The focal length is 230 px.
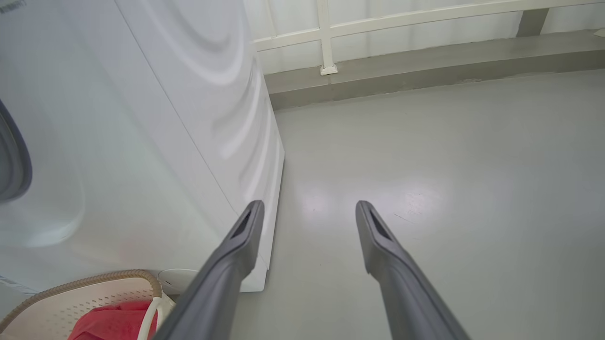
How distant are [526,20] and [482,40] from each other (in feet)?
0.643

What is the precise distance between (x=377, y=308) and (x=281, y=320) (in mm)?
174

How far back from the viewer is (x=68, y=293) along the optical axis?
0.376 metres

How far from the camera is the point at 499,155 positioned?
60.4 cm

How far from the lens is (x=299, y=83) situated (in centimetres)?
103.7

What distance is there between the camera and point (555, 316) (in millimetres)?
341

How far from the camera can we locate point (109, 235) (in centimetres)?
30.4

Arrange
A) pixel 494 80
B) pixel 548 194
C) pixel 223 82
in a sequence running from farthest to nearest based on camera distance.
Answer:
pixel 494 80 > pixel 548 194 > pixel 223 82

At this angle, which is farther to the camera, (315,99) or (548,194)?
(315,99)

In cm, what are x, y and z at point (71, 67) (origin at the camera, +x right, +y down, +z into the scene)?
(-16.0, -8.5, 15.4)

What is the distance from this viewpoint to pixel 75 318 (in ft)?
1.355

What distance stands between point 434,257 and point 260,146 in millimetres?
422

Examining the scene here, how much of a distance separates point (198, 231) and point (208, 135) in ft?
0.399

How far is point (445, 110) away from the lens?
0.799m

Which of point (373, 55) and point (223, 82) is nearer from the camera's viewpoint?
point (223, 82)

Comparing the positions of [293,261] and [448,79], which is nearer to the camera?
[293,261]

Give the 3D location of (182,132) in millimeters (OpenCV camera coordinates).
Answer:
(-124, -59, 241)

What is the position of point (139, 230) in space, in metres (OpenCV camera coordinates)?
(-0.205, 0.053, 0.292)

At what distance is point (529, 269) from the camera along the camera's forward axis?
1.307 ft

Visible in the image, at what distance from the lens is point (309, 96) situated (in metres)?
1.004

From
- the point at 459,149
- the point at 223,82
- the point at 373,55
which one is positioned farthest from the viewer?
the point at 373,55

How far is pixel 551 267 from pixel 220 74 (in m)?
0.650

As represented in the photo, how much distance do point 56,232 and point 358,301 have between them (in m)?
0.489
